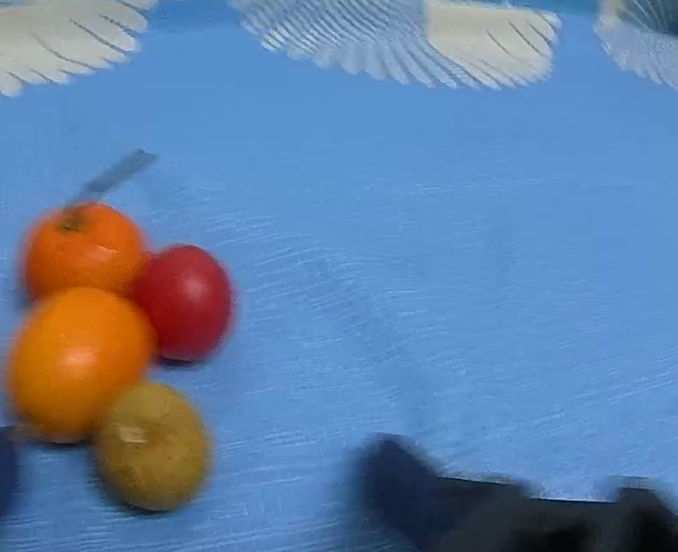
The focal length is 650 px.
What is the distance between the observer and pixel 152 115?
0.908ft

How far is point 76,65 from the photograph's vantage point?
30.4 centimetres

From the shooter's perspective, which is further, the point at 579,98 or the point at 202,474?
the point at 579,98

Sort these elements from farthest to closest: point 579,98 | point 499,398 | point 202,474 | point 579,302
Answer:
point 579,98, point 579,302, point 499,398, point 202,474

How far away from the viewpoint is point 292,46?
36.1 centimetres

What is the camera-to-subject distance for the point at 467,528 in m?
0.082

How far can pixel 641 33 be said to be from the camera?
20.66 inches

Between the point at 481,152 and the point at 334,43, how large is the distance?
0.128m

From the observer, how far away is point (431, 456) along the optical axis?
0.531 feet

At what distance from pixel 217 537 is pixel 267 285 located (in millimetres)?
88

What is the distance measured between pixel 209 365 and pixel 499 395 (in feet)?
0.272

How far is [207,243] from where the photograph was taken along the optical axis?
213 mm

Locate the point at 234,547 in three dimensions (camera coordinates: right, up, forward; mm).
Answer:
(-21, -59, 132)

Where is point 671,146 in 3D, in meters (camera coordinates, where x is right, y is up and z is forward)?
(0.212, 0.079, 0.364)

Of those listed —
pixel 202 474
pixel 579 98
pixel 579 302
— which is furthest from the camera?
pixel 579 98

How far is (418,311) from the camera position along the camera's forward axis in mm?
205

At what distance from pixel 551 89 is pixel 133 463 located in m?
0.354

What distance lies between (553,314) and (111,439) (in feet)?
0.498

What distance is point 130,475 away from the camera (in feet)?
0.411

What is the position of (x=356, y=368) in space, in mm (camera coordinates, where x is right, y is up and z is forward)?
(5, -25, 181)

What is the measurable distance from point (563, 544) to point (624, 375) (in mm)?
130

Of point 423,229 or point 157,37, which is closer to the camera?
point 423,229

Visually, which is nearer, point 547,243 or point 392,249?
point 392,249
